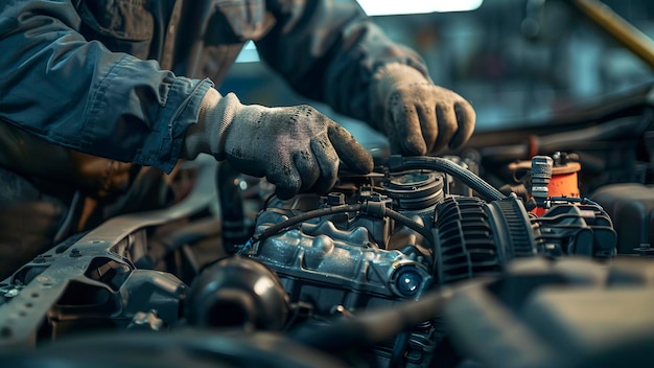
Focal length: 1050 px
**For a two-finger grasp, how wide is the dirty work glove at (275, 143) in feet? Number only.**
0.3

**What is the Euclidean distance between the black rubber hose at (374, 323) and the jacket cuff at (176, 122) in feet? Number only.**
1.6

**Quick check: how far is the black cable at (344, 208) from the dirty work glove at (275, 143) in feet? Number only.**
0.4

